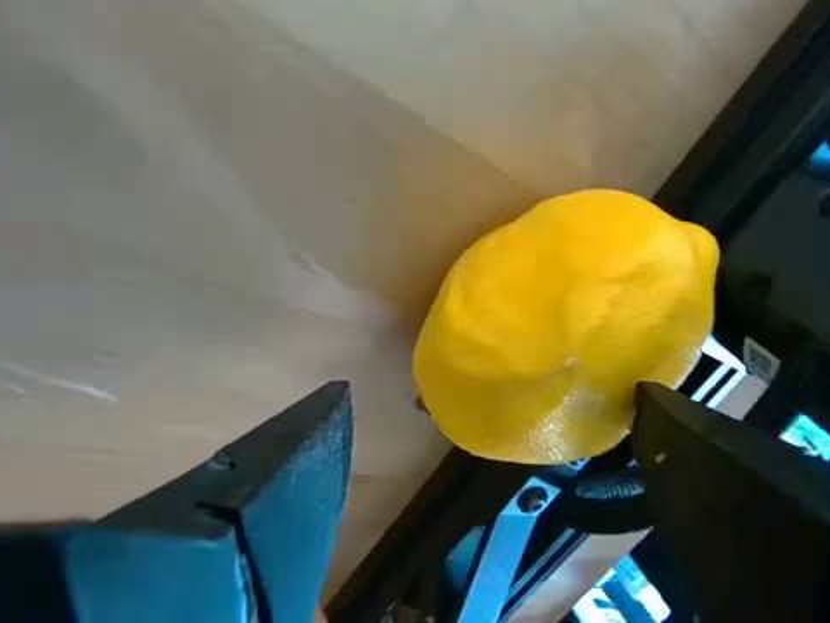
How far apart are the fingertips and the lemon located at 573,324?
0.8 inches
